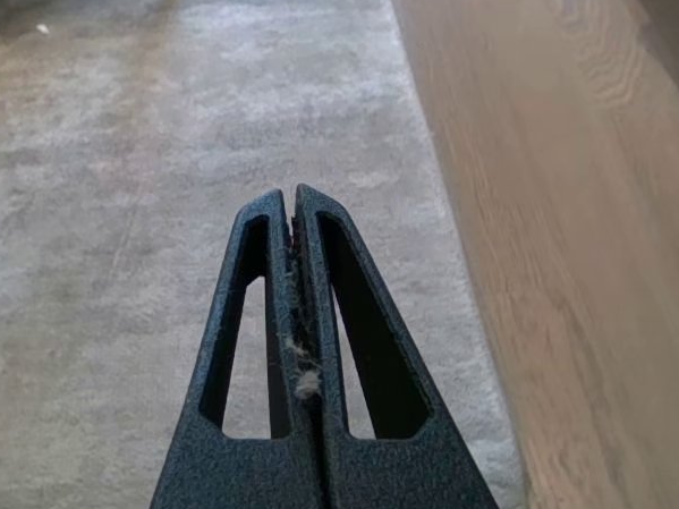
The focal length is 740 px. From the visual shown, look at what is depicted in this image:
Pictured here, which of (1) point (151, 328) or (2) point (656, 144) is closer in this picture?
(1) point (151, 328)

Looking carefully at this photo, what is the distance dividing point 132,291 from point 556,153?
641mm

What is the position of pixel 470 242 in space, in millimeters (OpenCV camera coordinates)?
(170, -17, 1024)

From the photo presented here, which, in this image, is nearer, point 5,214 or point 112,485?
point 112,485

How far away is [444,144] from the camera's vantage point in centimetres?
113.2

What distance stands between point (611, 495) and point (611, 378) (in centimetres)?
14.2

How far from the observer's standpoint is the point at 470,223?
1043mm

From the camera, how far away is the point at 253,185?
1029 millimetres

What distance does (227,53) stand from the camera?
4.094 feet

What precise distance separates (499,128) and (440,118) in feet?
0.288

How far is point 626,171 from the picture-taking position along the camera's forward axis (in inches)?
43.73

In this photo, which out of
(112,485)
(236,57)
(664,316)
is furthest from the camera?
(236,57)

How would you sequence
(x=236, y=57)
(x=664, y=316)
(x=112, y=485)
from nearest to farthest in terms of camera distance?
1. (x=112, y=485)
2. (x=664, y=316)
3. (x=236, y=57)

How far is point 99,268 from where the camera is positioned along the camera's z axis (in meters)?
0.967

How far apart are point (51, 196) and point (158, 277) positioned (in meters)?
0.231

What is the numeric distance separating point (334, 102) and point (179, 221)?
0.329 meters

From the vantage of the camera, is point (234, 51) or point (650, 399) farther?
point (234, 51)

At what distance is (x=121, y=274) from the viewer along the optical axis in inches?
37.94

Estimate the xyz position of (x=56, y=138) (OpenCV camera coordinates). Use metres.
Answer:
(-0.449, -0.183, 1.115)

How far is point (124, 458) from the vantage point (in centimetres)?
81.3

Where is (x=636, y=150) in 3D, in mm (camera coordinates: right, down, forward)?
(422, -151, 1140)

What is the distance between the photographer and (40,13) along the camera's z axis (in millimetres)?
1315

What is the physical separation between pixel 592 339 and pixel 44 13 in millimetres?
1083
